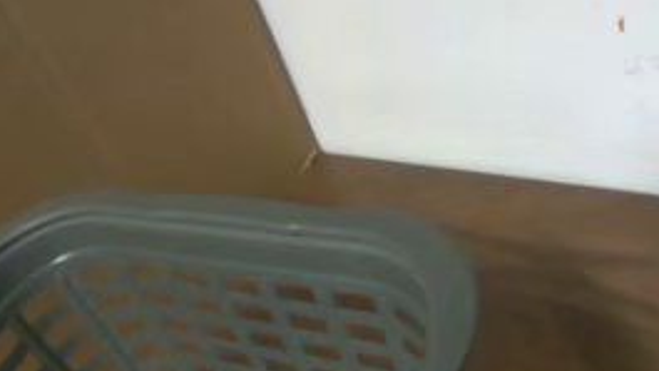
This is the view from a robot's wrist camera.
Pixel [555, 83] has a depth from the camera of 69cm.
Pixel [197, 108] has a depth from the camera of 76cm.
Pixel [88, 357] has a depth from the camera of 50cm.
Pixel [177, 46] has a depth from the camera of 73cm.
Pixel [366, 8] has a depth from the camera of 74cm.
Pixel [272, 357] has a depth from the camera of 46cm.
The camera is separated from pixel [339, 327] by 41cm.
